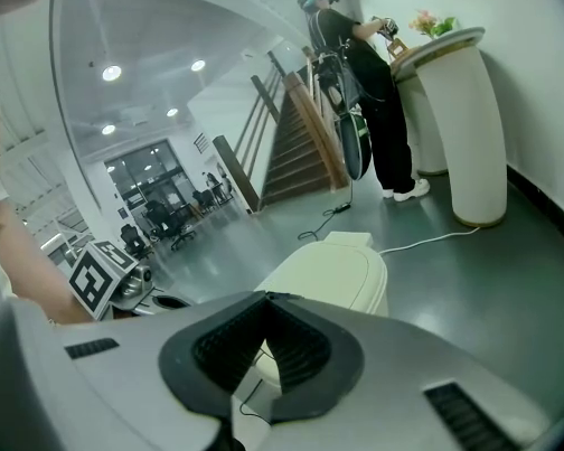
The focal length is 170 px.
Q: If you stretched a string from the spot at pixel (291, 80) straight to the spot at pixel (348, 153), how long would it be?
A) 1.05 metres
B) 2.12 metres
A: A
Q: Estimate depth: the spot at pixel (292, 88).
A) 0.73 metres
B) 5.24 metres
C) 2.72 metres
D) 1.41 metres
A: D
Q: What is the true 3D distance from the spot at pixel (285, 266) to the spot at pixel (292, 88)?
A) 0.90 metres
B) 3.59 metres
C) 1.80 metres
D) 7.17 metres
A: C
